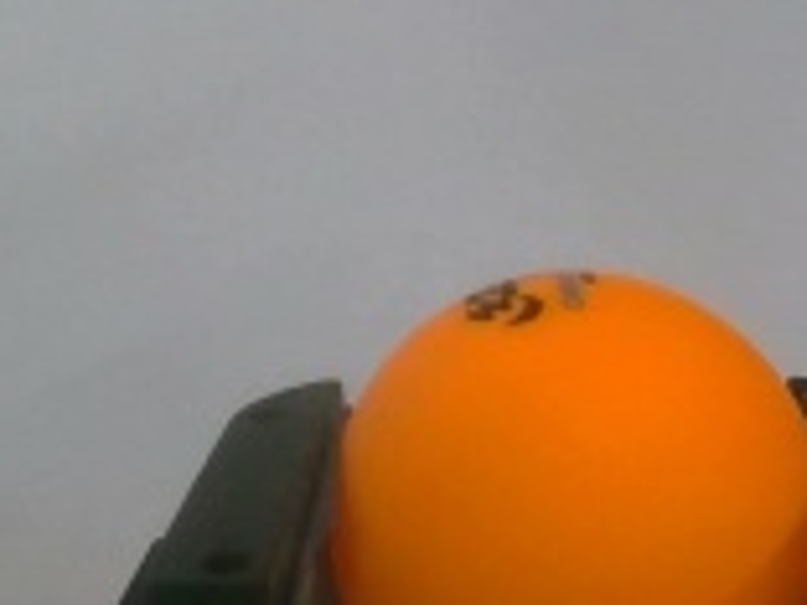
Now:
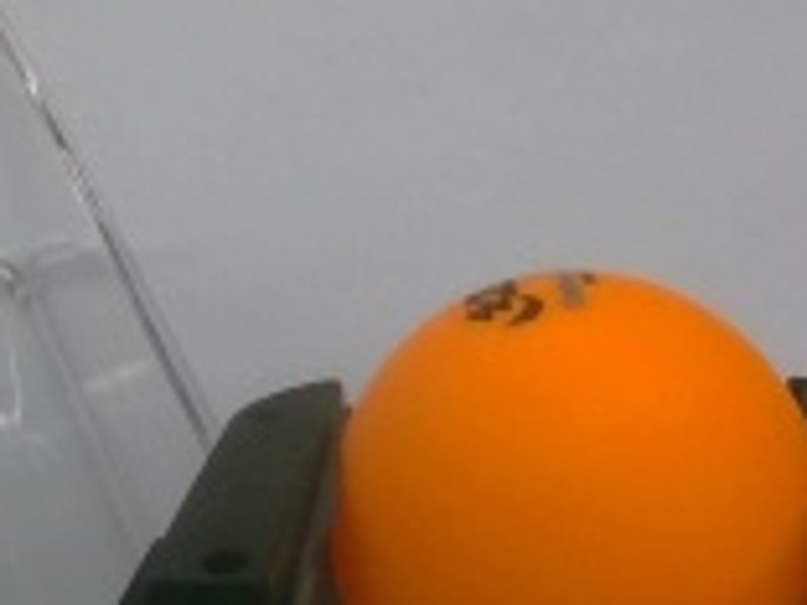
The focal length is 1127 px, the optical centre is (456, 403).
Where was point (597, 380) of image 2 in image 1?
moved
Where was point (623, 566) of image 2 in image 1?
moved
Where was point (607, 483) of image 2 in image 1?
moved
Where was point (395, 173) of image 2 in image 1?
out of view
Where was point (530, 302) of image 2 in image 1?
on the gripper
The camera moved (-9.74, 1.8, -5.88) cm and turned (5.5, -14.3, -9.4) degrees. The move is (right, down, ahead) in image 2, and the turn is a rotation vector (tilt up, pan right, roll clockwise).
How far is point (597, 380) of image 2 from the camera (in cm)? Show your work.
Same point in image 1: it moved, so can't triangulate
Depth ≈ 6.8 cm
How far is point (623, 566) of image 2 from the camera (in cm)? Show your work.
Same point in image 1: it moved, so can't triangulate
Depth ≈ 6.7 cm
